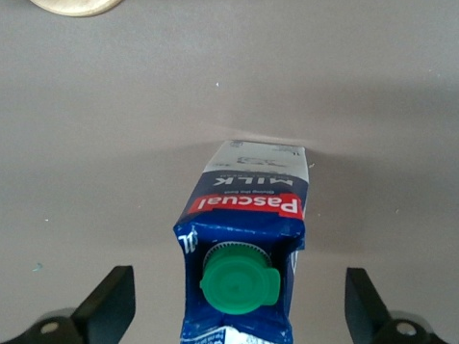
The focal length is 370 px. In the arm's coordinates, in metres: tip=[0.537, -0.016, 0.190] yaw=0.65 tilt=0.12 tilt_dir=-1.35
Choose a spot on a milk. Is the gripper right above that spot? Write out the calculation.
Milk: pixel (240, 271)
Going straight down, the gripper lands at: (239, 288)
Gap right in the image ≈ 0.000 m
Gap up in the image ≈ 0.009 m
Image right, in the arm's axes = (cos(yaw), sin(yaw)) = (cos(0.65), sin(0.65)) = (0.796, 0.605)
Image up, in the arm's axes = (-sin(yaw), cos(yaw)) = (-0.605, 0.796)
Move = gap right * image right + gap up * image up = 0.000 * (0.796, 0.605) + 0.009 * (-0.605, 0.796) = (-0.005, 0.007) m
New position = tip + move = (0.537, -0.016) + (-0.005, 0.007) = (0.532, -0.009) m
Distance to move = sqrt((-0.005)^2 + 0.007^2) = 0.009 m
Lined up (within 0.02 m)? 0.009 < 0.02, so yes
